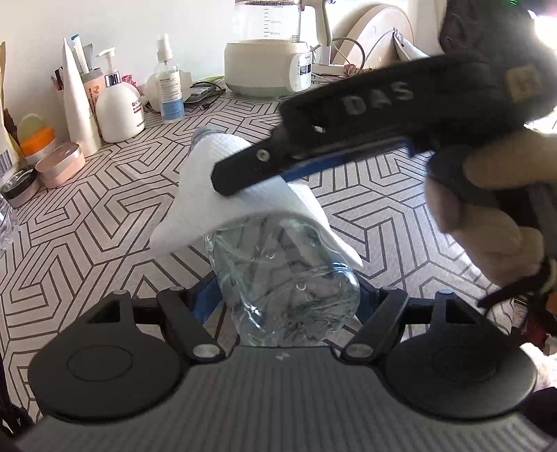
Quick one: depth of pixel 208,356? Answer in centimetres. Answer in JSON. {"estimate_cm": 5.7}
Where along the depth axis is pixel 350,416, counting from the camera? Answer in centimetres. Answer in JSON. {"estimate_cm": 3.7}
I want to know how far pixel 286,380 is from the camera. Answer in centimetres. Answer in JSON. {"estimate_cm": 5.0}
What's the 3D distance pixel 350,416 to pixel 286,380? Answer in centimetres. Answer in JSON. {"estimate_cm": 1.7}
Give me the range from the camera to pixel 250,422. Answer in centimetres. Answer in JSON. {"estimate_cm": 3.7}
Find the real distance, not the image one, between pixel 321,436 and pixel 250,422. Answer in centimetres. Answer in JSON. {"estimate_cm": 1.3}
Guess how far pixel 321,436 is from the lens. Answer in centimetres. Answer in JSON. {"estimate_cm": 3.4}
If I'm looking through this camera, how far away is pixel 280,399? Answer in centimetres. Answer in JSON. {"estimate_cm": 4.4}
